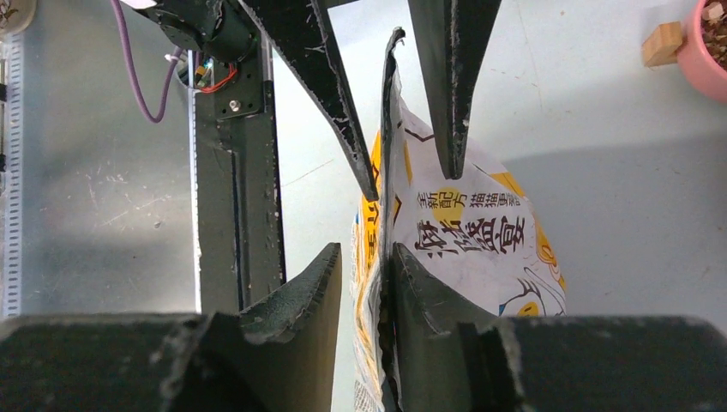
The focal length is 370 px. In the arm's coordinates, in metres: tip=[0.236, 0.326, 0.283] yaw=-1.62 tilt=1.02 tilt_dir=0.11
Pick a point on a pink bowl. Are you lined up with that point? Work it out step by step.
Pink bowl: pixel (705, 73)
Going straight down, the gripper lands at: (428, 250)
Error right in the picture ≈ 0.243 m
Error up in the picture ≈ 0.150 m
Picture right, in the arm's axes = (cos(yaw), sin(yaw)) = (cos(-1.62), sin(-1.62)) = (-0.049, -0.999)
Picture up, in the arm's axes = (-sin(yaw), cos(yaw)) = (0.999, -0.049)
Move = error right · picture right + error up · picture up = 0.243 · (-0.049, -0.999) + 0.150 · (0.999, -0.049) = (0.138, -0.250) m
New position = tip + move = (0.236, 0.326) + (0.138, -0.250) = (0.374, 0.076) m
Length of the move = √(0.138² + (-0.250)²) = 0.286 m
Lined up (within 0.02 m)? 0.286 ≥ 0.02, so no
